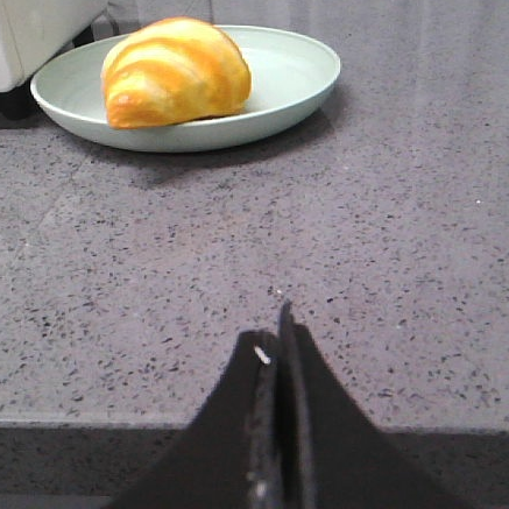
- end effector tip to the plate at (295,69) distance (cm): 32.6
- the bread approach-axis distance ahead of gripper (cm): 19.3
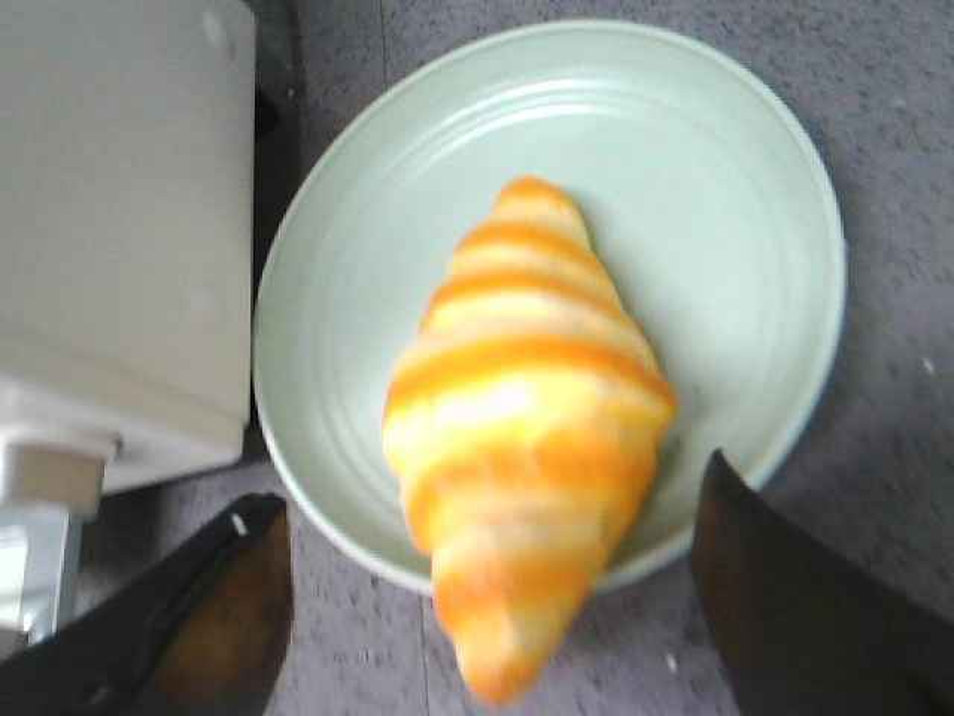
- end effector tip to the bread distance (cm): 6.7
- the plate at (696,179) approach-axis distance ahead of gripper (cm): 15.4
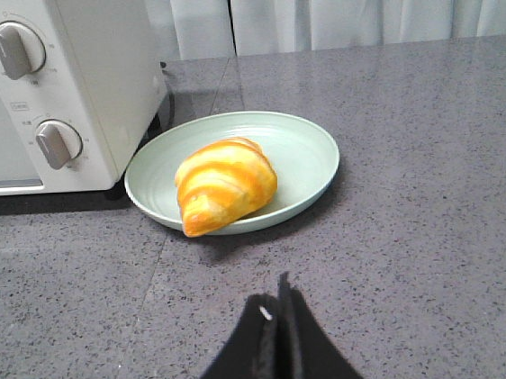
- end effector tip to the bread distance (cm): 21.7
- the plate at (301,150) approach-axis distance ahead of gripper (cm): 33.6
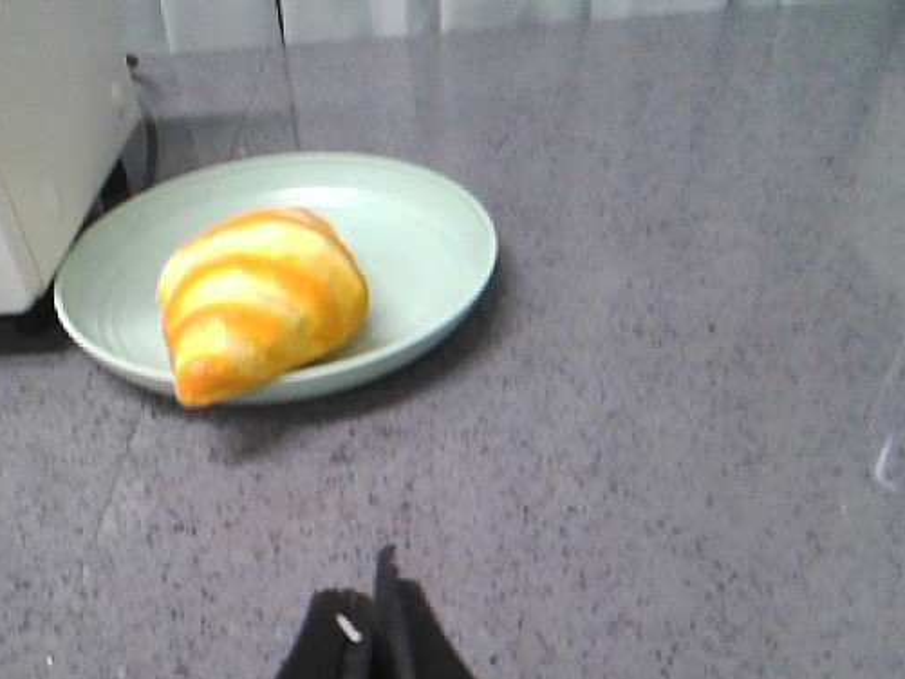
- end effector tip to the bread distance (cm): 21.5
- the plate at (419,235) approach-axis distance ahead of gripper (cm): 33.5
